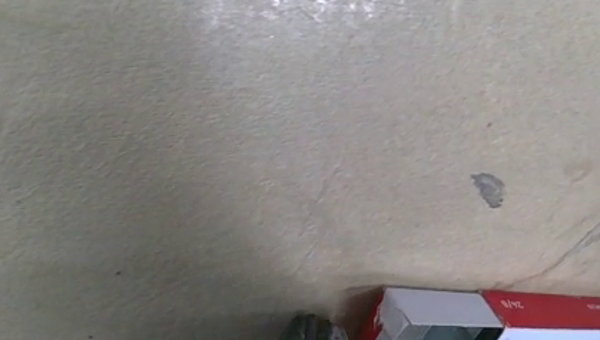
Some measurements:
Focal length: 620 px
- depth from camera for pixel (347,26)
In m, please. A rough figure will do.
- 0.11 m or so.
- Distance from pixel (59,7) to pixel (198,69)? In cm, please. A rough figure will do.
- Approximately 2 cm.
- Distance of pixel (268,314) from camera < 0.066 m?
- Nope.
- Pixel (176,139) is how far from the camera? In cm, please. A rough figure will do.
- 11 cm, roughly.
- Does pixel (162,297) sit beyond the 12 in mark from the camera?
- Nope.
